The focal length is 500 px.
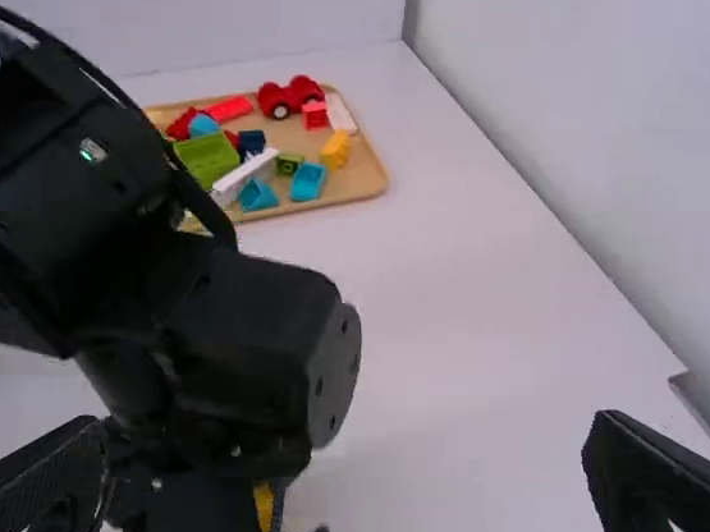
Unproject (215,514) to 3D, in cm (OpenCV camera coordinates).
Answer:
(-6.6, 11.7, 23.5)

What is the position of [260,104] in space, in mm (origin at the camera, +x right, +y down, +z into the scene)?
(-137, -234, 720)

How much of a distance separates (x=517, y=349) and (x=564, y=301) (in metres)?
0.088

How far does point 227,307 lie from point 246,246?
1.305 ft

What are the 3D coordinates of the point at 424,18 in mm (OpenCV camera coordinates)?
(122, -437, 876)

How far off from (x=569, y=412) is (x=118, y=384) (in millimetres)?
388

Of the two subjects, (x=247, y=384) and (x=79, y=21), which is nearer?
(x=247, y=384)

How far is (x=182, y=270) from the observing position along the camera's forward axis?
0.189 meters

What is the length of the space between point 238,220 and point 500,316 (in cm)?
30.9

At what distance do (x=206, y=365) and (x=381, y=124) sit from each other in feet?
2.017

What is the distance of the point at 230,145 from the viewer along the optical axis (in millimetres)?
610

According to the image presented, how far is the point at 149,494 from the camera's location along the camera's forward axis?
250mm

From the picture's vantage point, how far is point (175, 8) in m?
0.753

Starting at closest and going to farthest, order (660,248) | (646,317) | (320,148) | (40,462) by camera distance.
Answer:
(40,462) < (660,248) < (646,317) < (320,148)

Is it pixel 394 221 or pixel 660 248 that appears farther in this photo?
pixel 394 221

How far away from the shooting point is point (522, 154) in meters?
0.696

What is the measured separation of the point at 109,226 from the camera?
165mm

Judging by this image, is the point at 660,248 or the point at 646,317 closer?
the point at 660,248

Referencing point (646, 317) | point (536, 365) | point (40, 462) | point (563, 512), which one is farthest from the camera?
point (646, 317)

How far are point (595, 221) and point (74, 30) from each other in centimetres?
77.4

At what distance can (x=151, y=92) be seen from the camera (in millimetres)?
770

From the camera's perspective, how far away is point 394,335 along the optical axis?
49.5cm

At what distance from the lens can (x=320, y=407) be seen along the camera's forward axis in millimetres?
185
